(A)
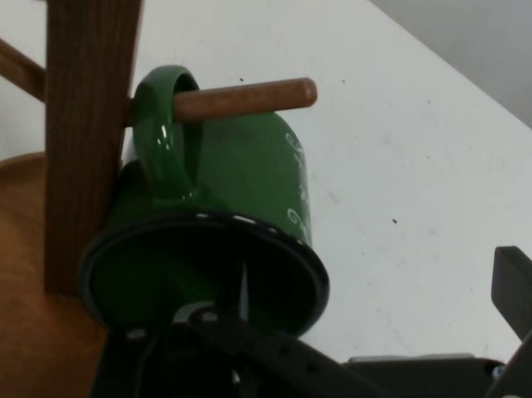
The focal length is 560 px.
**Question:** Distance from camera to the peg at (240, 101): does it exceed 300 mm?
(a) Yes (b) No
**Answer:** (b)

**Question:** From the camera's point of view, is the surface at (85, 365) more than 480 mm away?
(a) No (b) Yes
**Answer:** (a)

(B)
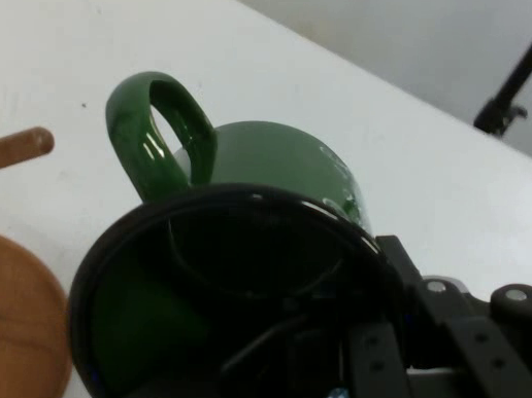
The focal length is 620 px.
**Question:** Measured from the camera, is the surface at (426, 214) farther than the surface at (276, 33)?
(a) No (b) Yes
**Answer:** (a)

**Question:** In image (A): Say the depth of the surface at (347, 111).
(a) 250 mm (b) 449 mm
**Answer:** (b)

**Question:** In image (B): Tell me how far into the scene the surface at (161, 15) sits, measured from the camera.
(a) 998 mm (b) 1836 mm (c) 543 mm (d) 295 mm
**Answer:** (c)

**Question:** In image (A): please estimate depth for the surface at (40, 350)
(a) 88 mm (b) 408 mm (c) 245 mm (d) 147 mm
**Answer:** (c)

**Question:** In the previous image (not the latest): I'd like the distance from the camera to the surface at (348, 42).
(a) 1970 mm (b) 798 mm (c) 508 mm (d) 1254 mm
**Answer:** (c)

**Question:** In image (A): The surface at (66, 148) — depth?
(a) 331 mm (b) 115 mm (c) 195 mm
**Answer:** (c)

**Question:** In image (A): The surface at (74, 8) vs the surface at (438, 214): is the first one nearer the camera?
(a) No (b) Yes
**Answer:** (b)

